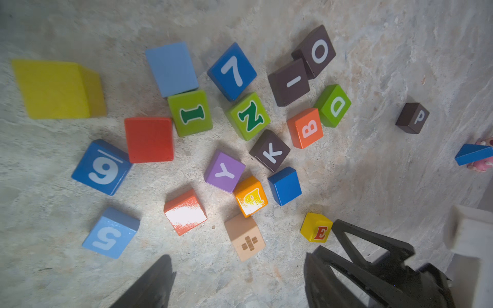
Query: Fingertips to the yellow block seen at (x=317, y=225), what's the distance?
Result: Measured at the fingertips, my distance to the yellow block seen at (x=317, y=225) is 154 mm.
